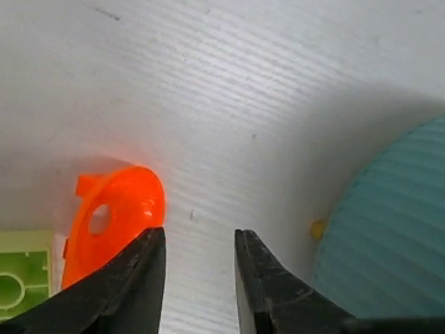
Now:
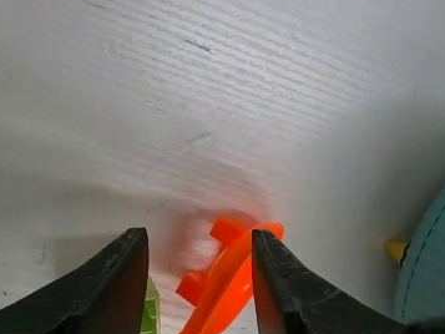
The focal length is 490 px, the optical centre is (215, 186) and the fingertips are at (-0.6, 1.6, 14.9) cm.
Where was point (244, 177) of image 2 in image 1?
[156, 145]
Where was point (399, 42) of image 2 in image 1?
[320, 22]
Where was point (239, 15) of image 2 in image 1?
out of view
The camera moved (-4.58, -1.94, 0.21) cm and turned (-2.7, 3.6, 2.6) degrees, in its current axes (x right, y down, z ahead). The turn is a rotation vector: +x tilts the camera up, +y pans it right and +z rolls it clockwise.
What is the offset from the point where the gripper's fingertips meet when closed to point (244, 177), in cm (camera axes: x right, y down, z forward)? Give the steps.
In image 1: (156, 145)
Lens distortion: small
With the camera's turn undone = (156, 145) rotated by (2.7, -3.6, -2.6) degrees = (122, 125)
Disparity in x = 122 - 244 = -122 px
Pixels from centre = 122 - 215 = -93 px
Depth = (focal length * move right - pixels from centre * move ahead) / disparity = (490 * (-4.58) - (-93) * 0.21) / (-122) = (-2244.2 - (-19.53)) / (-122) = -2224.67 / (-122) = 18.2 cm
Right of the camera = (x - centre x) * depth / focal length = (244 - 215) * 18.2 / 490 = 1.1 cm
Down from the camera = (y - centre y) * depth / focal length = (177 - 186) * 18.2 / 490 = -0.3 cm
From the fingertips = (right, down, depth) - fingertips = (1.1, -0.3, 18.2) - (-0.6, 1.6, 14.9) = (1.7, -1.9, 3.3) cm
If I closed now, would that point be between the fingertips? no
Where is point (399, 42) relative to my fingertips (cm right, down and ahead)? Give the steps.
In image 1: (320, 22)
Lens distortion: small
With the camera's turn undone = (320, 22) rotated by (2.7, -3.6, -2.6) degrees = (282, -6)
Disparity in x = 282 - 399 = -117 px
Pixels from centre = 282 - 215 = 67 px
Depth = (focal length * move right - pixels from centre * move ahead) / disparity = (490 * (-4.58) - 67 * 0.21) / (-117) = (-2244.2 - 14.07) / (-117) = -2258.27 / (-117) = 19.3 cm
Right of the camera = (x - centre x) * depth / focal length = (399 - 215) * 19.3 / 490 = 7.2 cm
Down from the camera = (y - centre y) * depth / focal length = (42 - 186) * 19.3 / 490 = -5.7 cm
From the fingertips = (right, down, depth) - fingertips = (7.2, -5.7, 19.3) - (-0.6, 1.6, 14.9) = (7.8, -7.3, 4.4) cm
If I closed now, would that point be between the fingertips? no
